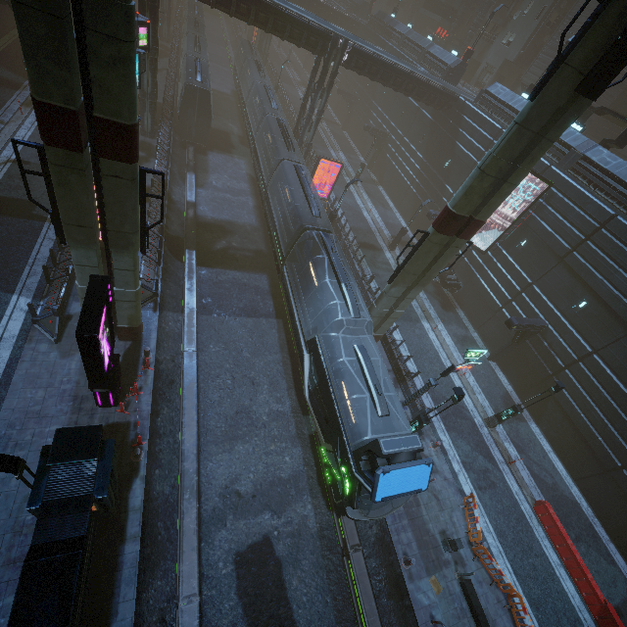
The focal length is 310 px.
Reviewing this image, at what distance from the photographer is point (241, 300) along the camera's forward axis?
68.8ft

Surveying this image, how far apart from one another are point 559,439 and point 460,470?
9.08 metres

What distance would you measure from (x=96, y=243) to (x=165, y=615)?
12.9 metres

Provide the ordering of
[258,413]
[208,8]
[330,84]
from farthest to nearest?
[208,8] → [330,84] → [258,413]

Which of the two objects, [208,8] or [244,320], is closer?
[244,320]

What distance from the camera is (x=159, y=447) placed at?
13.4 metres

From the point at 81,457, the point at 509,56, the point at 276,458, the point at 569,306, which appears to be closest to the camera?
the point at 81,457

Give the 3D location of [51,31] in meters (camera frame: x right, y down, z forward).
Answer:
(-5.59, -6.01, 6.69)

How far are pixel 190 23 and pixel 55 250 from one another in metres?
42.0

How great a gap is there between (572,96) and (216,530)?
2081cm

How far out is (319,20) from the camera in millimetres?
24719

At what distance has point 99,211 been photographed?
34.2ft

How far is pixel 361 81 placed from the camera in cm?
4669

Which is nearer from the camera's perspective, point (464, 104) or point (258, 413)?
point (258, 413)

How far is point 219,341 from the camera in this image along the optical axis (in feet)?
60.2

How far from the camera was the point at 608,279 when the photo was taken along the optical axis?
752 inches

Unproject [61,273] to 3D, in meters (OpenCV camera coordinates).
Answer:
(-12.50, -1.97, 15.53)

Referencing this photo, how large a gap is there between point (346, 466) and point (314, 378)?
437 centimetres

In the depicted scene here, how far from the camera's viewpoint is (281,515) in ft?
45.6

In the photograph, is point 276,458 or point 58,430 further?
point 276,458

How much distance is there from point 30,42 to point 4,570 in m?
14.1

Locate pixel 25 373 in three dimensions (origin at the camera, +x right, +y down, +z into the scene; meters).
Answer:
(-11.70, 2.45, 12.76)

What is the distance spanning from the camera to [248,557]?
1254 cm
